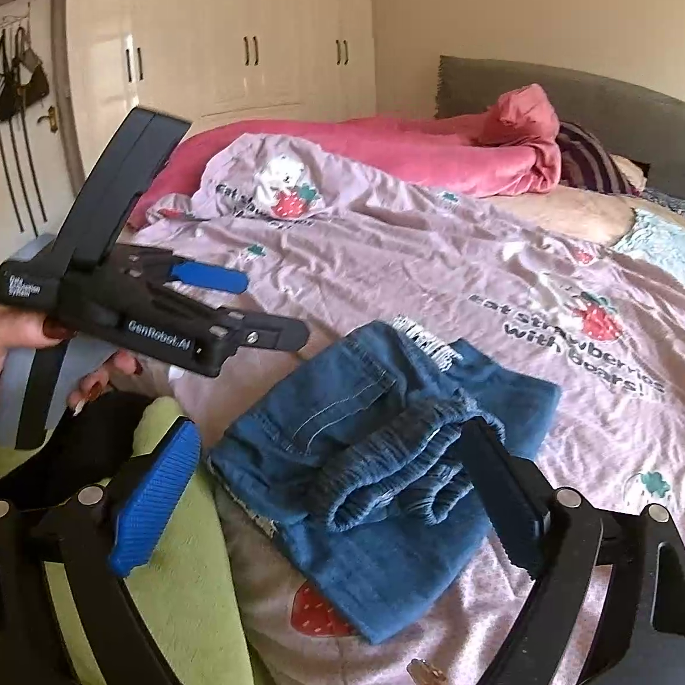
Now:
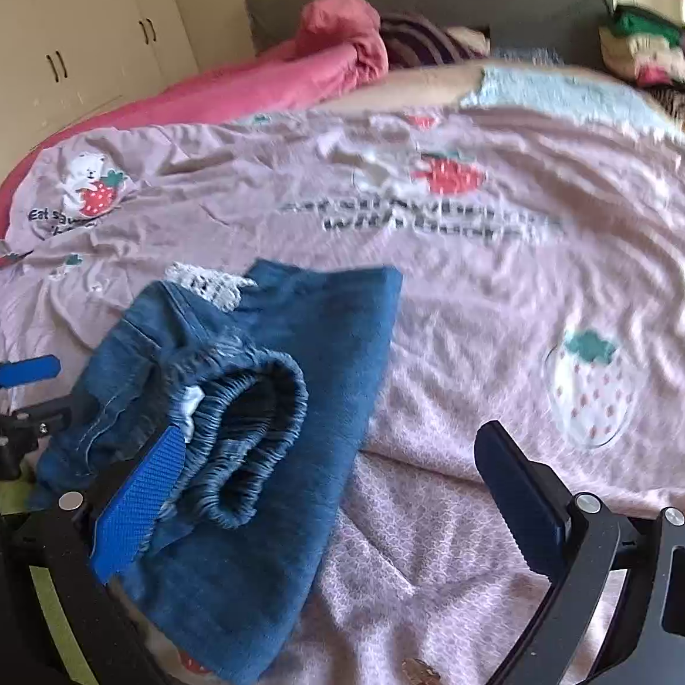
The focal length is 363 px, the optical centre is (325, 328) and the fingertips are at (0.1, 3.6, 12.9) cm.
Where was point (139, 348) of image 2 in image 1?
[370, 373]
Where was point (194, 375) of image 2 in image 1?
[451, 417]
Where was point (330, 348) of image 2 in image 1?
[510, 427]
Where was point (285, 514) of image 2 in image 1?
[457, 526]
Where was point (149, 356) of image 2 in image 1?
[380, 383]
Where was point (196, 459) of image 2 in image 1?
[419, 471]
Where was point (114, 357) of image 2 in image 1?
[341, 369]
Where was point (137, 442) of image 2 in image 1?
[378, 445]
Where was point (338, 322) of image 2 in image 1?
[520, 412]
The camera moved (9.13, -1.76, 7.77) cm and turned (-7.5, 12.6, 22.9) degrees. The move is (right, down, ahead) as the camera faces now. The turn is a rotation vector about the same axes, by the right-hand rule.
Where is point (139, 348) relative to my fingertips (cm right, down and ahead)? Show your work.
In image 1: (370, 373)
Lens distortion: too large to triangulate
Depth by eye ≈ 19.8 cm
Right of the camera ≈ -11.2 cm
Down from the camera ≈ 1.2 cm
From the fingertips = (right, down, depth) - fingertips = (-11.2, 1.2, 19.8) - (0.1, 3.6, 12.9) = (-11.3, -2.4, 6.9) cm
Would the fingertips close on that exact spot? no
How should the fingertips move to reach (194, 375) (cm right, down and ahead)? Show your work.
In image 1: (451, 417)
Lens distortion: too large to triangulate
Depth by eye ≈ 13.9 cm
Right of the camera ≈ -5.3 cm
Down from the camera ≈ 1.9 cm
From the fingertips = (right, down, depth) - fingertips = (-5.3, 1.9, 13.9) - (0.1, 3.6, 12.9) = (-5.4, -1.7, 1.0) cm
Would the fingertips close on that exact spot? no
